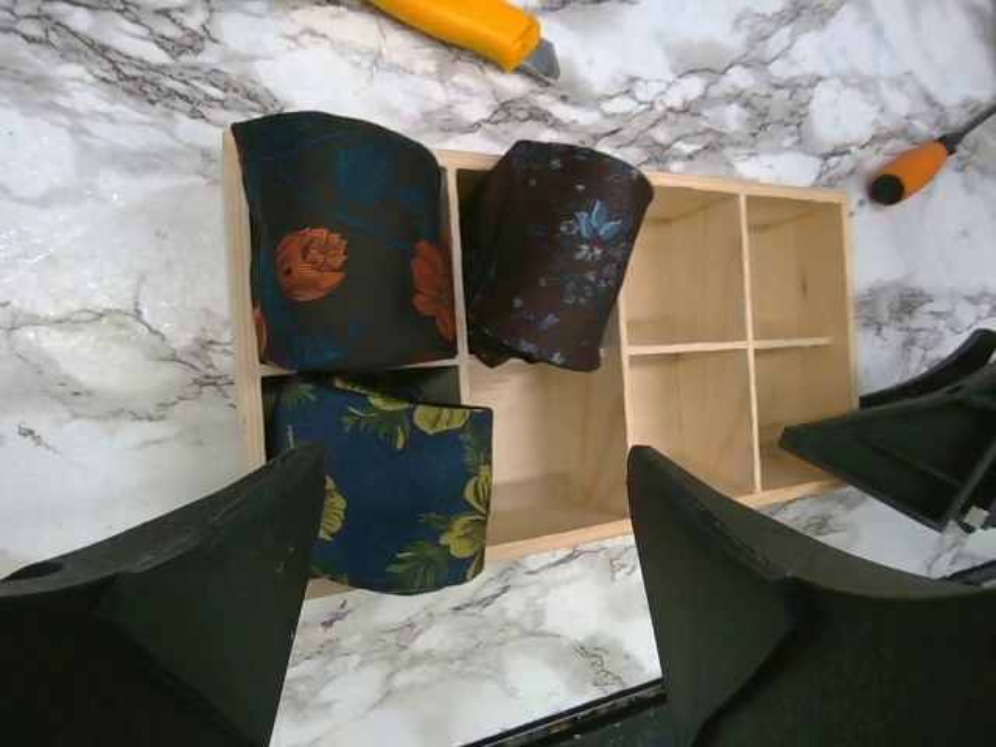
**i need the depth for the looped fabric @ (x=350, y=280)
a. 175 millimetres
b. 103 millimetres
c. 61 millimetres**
a.

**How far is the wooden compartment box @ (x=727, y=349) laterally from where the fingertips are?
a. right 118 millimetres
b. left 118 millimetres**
a.

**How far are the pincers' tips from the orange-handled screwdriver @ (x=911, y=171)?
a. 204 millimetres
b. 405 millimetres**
b.

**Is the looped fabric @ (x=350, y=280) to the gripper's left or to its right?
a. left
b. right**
a.

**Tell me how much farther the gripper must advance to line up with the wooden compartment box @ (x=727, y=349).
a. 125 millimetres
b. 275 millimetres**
a.

